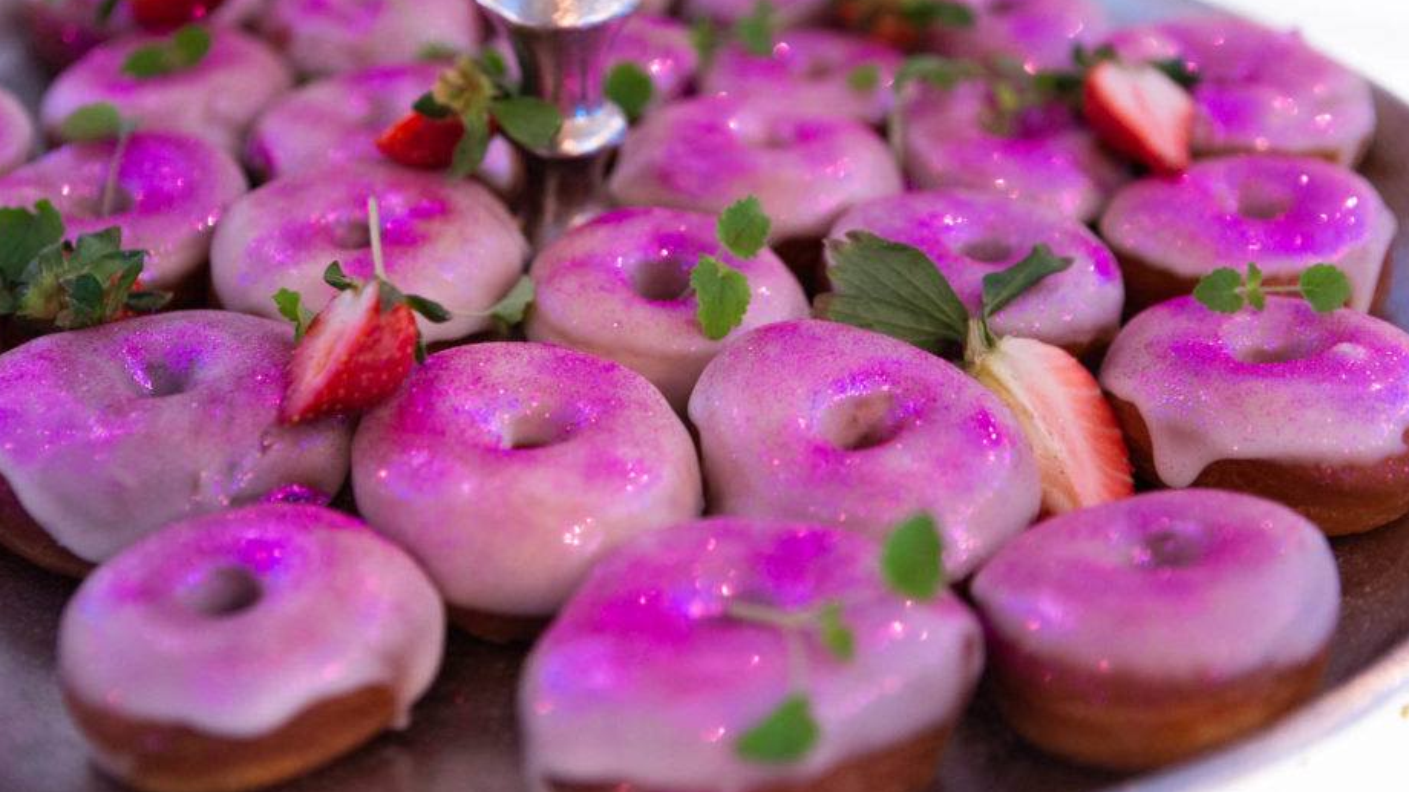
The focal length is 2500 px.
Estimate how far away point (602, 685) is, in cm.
36.0
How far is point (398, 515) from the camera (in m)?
0.398
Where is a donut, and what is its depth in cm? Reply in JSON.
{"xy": [725, 671], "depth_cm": 35.8}
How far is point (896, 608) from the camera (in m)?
0.369
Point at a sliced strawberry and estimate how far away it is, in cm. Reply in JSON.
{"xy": [1062, 423], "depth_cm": 42.4}
